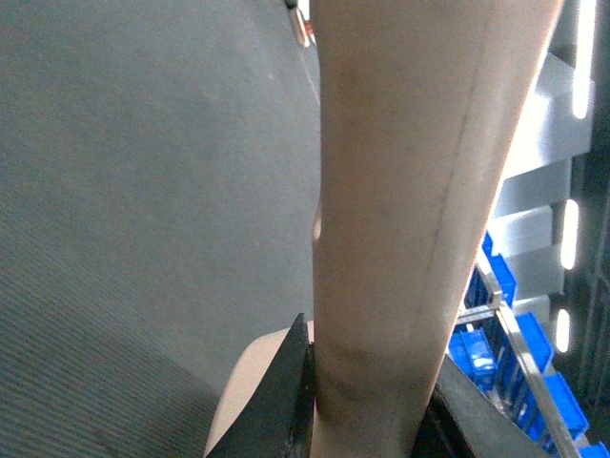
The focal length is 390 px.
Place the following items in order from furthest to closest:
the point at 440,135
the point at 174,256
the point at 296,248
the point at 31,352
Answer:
the point at 296,248 > the point at 174,256 > the point at 31,352 > the point at 440,135

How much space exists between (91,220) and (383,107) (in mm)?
202

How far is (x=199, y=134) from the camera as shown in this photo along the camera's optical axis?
35.0 cm

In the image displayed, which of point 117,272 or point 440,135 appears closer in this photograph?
point 440,135

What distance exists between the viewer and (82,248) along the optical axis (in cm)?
18.8

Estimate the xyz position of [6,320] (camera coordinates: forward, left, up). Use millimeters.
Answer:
(156, 127, -34)

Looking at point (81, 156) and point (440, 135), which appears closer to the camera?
point (440, 135)

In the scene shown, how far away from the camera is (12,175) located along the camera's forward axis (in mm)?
169

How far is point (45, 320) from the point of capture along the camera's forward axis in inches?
6.26

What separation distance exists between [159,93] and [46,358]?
228mm

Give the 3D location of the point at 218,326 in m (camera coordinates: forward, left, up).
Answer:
(0.276, 0.069, -0.064)

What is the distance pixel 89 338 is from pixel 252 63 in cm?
55.9

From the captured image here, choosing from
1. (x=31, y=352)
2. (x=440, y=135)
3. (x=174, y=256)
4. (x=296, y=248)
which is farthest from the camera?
(x=296, y=248)

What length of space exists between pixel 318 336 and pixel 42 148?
19.1 cm

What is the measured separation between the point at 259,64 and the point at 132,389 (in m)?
0.620

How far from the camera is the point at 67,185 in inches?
7.66

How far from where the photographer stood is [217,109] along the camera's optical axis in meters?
0.412

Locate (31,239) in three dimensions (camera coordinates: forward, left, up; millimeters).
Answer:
(164, 122, 0)

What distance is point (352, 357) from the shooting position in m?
0.065

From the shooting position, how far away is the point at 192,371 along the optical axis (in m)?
0.233

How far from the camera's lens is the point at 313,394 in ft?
0.259

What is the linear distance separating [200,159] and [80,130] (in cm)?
12.1
